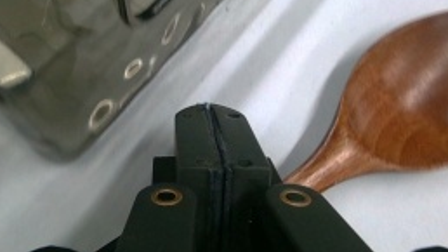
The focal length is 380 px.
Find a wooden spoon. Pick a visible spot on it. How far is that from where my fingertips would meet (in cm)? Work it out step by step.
Where the fingertips would meet: pixel (205, 138), depth ≈ 11.4 cm
Wooden spoon: pixel (443, 82), depth ≈ 10.8 cm
Forward = object depth - fingertip depth = 10.8 - 11.4 = -0.6 cm
Right of the fingertips ≈ 6.8 cm
Down from the fingertips ≈ -1.6 cm
Total distance = √(forward² + right² + down²) = √((-0.6)² + 6.8² + (-1.6)²) = 7.0 cm
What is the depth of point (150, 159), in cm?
11.4
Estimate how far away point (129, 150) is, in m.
0.115
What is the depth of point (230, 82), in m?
0.125
